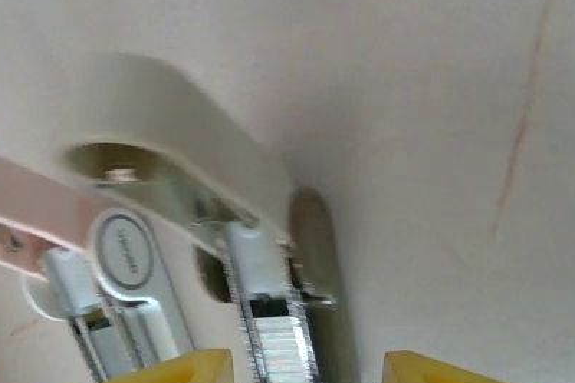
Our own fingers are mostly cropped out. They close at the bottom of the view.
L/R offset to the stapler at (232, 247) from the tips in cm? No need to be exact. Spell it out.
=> left two centimetres
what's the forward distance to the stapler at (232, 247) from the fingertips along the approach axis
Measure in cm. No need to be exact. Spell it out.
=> four centimetres
